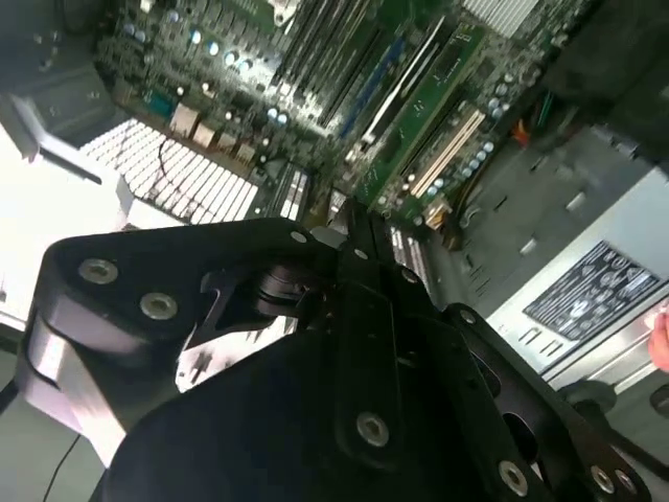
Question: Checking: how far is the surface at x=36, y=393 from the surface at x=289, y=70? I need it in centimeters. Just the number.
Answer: 30.4

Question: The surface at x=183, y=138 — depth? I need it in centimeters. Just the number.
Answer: 33.9

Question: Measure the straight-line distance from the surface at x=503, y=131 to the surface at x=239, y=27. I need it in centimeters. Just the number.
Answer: 22.0

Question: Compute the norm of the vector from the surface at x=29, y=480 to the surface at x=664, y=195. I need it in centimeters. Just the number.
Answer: 210.1

